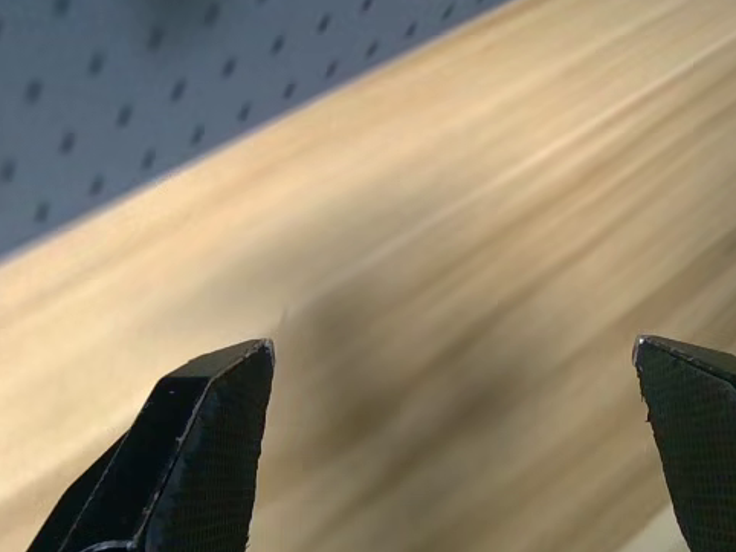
Pixel x=380, y=551 or pixel x=335, y=251: which one is farther away from the camera?

Looks like pixel x=335, y=251.

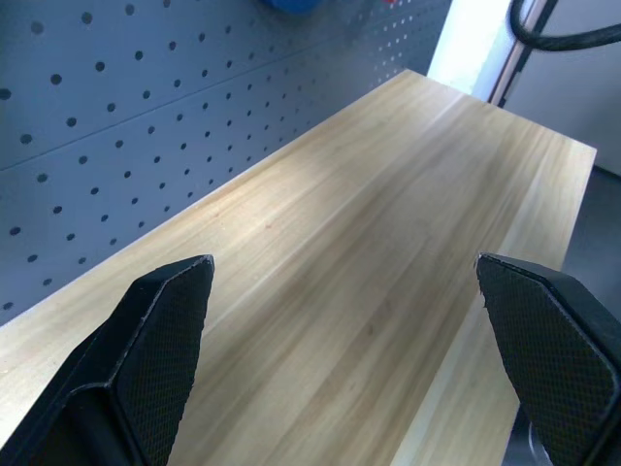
Pixel x=487, y=162 or pixel x=83, y=315: which one is farther away from the camera?

Looks like pixel x=487, y=162.

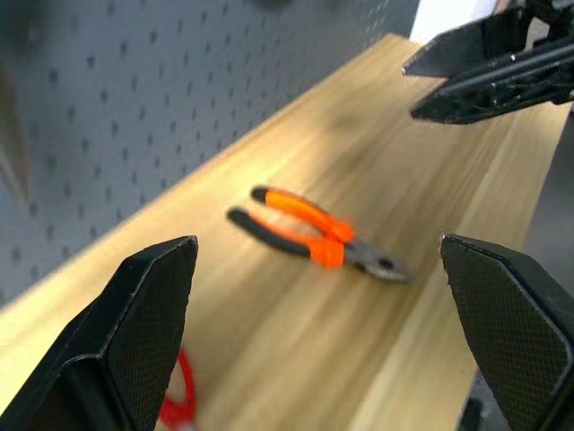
Pixel x=254, y=135 or pixel x=233, y=405: which one is farther away from the camera?

Looks like pixel x=254, y=135.

